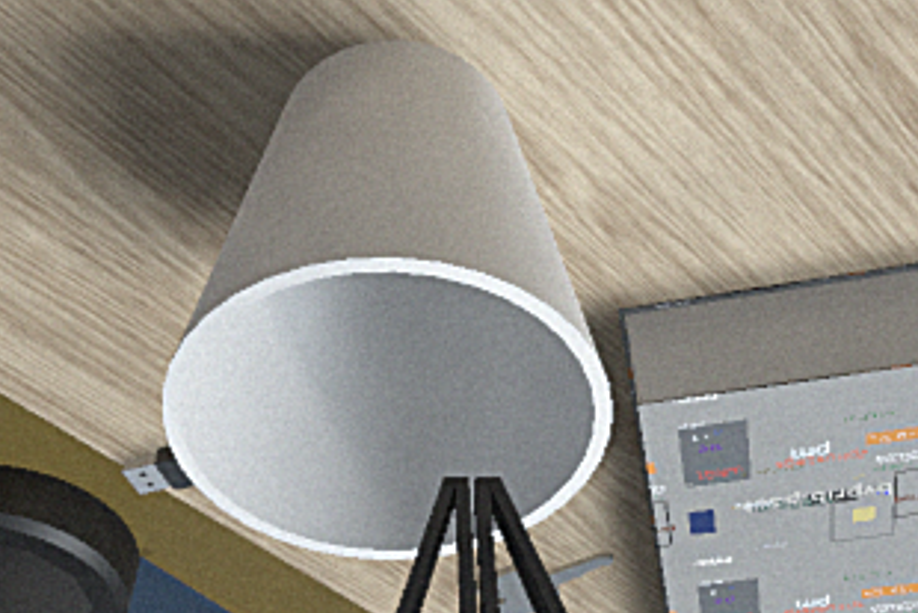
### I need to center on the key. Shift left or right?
right

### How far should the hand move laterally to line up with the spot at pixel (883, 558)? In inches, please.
5.2 to the right

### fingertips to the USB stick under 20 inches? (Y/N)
Y

